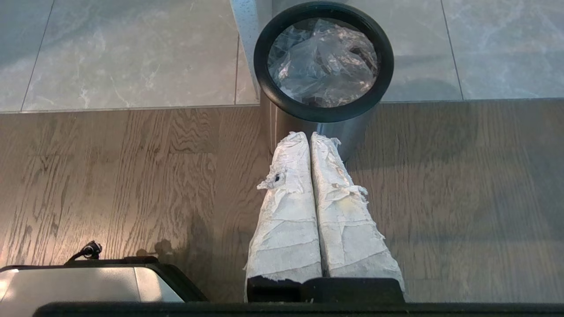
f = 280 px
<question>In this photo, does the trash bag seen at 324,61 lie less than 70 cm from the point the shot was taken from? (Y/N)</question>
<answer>Y</answer>
